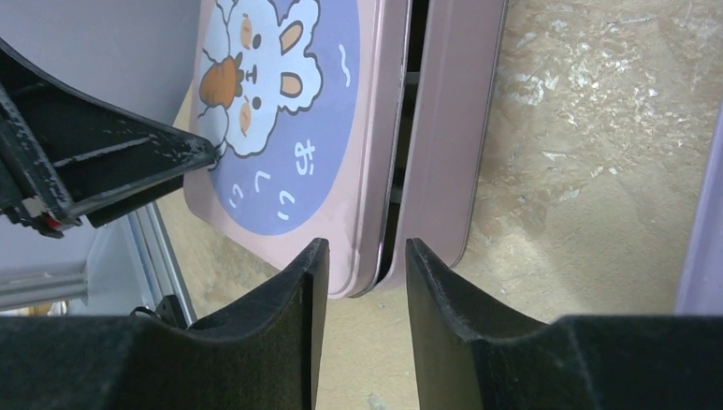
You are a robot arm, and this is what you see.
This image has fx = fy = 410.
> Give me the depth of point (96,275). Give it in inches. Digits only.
24.4
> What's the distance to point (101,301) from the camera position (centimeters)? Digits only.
60.9
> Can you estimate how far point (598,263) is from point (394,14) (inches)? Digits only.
5.0
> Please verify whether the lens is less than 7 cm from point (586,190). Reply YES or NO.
NO.
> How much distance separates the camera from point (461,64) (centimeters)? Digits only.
16.6
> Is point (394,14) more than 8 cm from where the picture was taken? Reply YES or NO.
YES.
